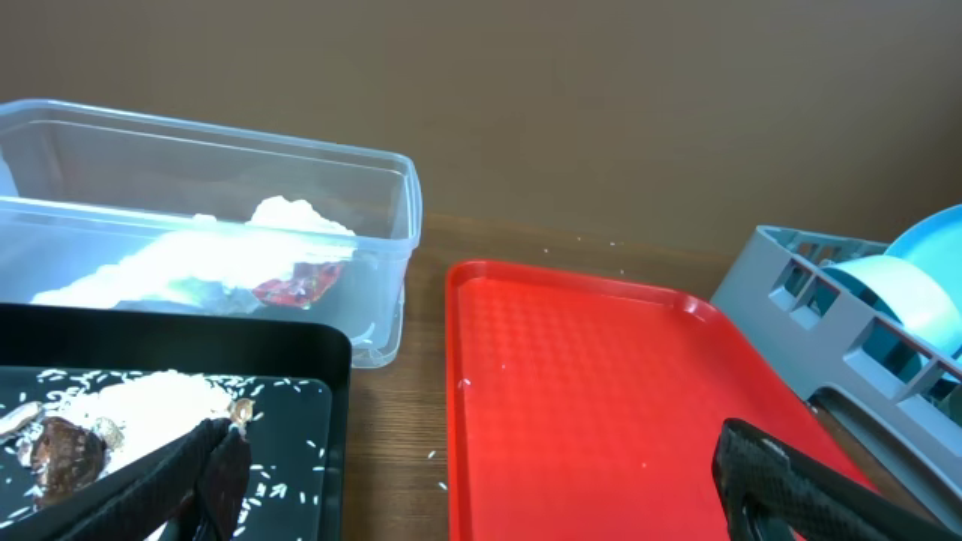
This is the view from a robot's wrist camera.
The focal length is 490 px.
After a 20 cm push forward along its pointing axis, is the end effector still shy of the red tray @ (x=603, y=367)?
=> Yes
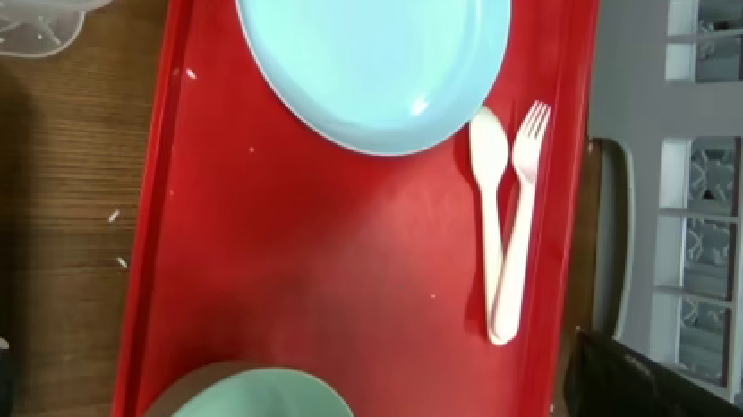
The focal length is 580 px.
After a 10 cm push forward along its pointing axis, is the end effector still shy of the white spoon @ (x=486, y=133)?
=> Yes
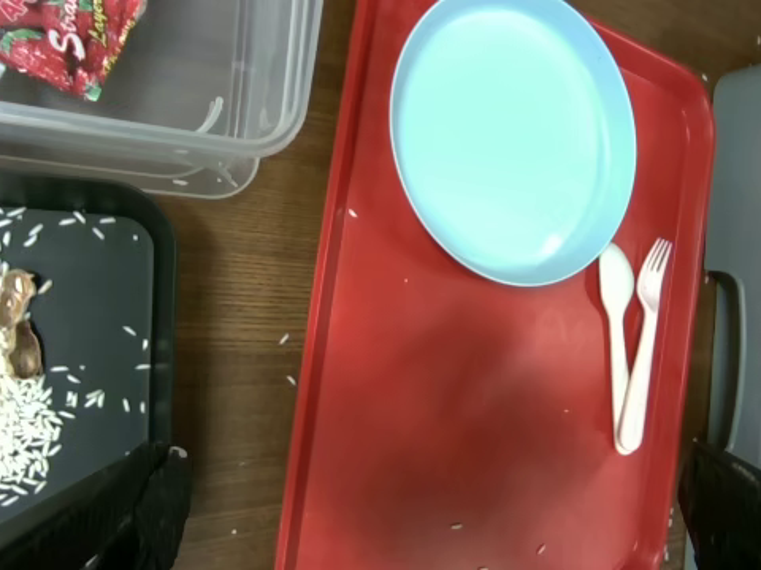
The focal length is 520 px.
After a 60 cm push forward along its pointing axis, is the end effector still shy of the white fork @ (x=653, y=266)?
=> No
